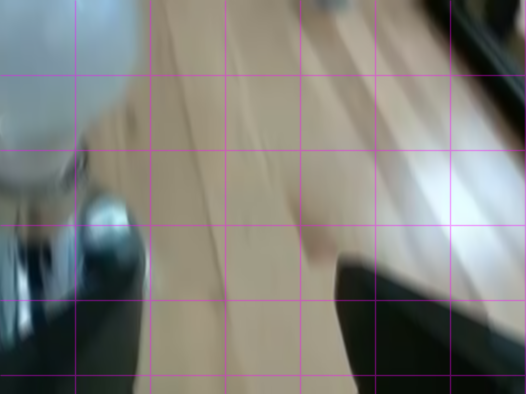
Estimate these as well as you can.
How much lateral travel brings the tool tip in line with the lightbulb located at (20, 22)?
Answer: 5.2 centimetres left
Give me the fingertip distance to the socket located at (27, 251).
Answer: 11.2 centimetres
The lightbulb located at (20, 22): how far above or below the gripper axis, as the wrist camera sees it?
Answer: 4.9 centimetres up
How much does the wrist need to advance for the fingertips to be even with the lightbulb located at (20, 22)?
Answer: 3.0 centimetres
